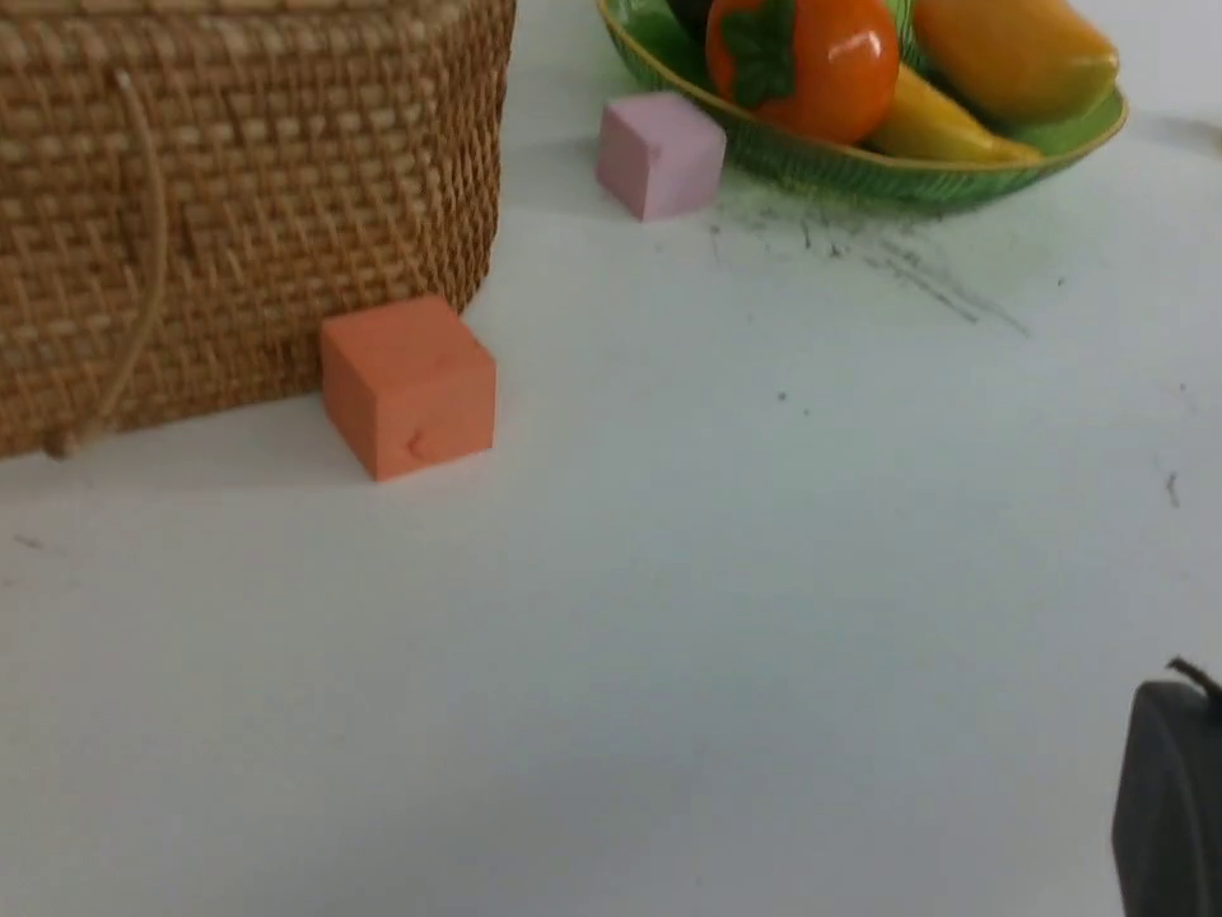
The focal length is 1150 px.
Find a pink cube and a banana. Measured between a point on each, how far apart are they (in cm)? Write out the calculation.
Pink cube: at (658, 170), depth ≈ 43.3 cm
Banana: at (931, 129), depth ≈ 47.3 cm
Offset in the image plane ≈ 11.2 cm
Depth offset = 47.3 − 43.3 = 4.0 cm
Straight-line distance = √(offset in the image plane² + depth offset²) = √(11.2² + 4.0²) = 11.9 cm
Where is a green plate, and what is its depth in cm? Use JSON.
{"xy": [806, 163], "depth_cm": 46.1}
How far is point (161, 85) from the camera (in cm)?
26.0
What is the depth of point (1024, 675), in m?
0.329
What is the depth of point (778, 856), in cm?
27.4
